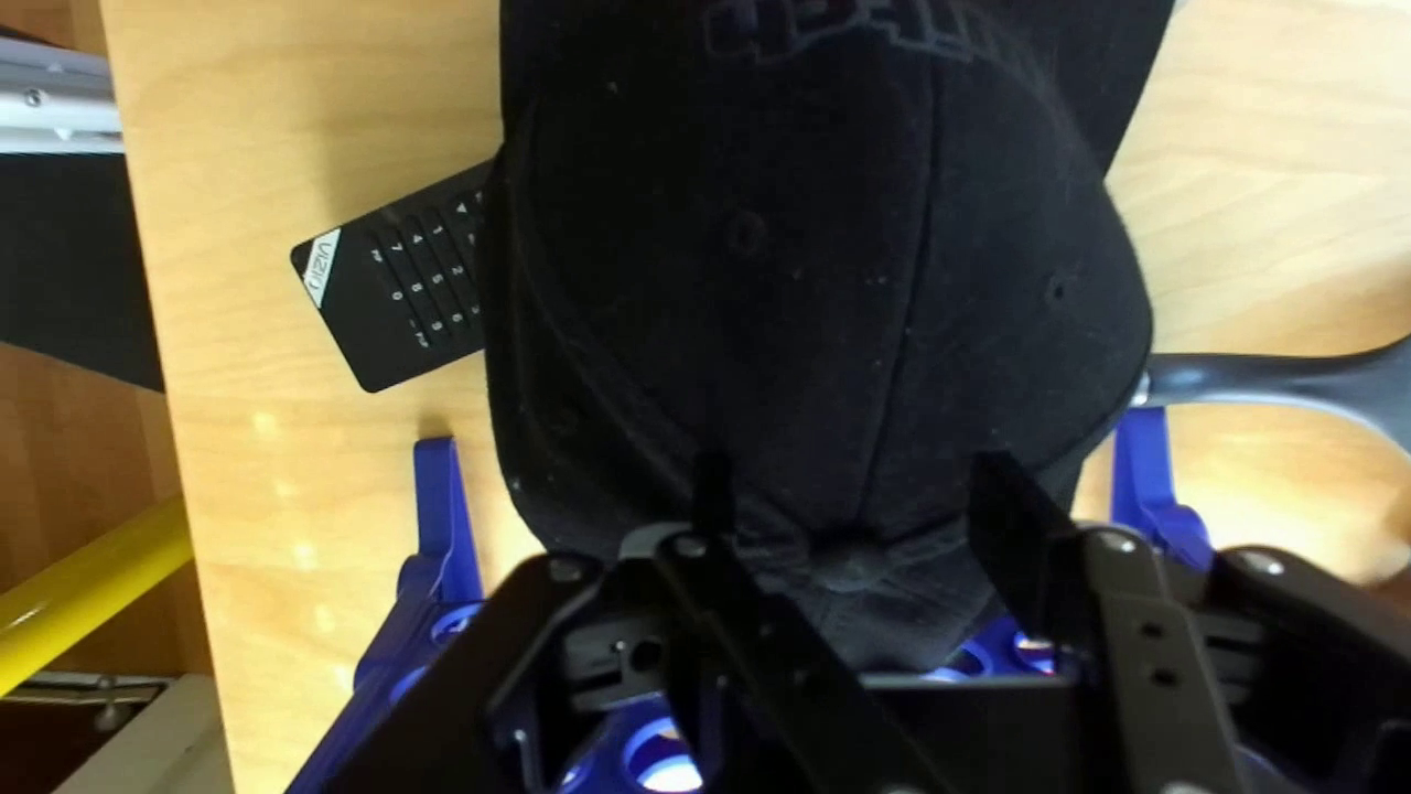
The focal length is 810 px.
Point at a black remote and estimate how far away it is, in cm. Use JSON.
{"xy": [402, 275], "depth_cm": 26.9}
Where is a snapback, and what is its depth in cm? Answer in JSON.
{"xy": [839, 275], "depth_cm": 15.7}
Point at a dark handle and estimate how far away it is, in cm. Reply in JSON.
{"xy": [1268, 378], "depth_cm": 26.6}
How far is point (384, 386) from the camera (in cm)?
28.3
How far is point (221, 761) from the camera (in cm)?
116.1
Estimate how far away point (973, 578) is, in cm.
18.4
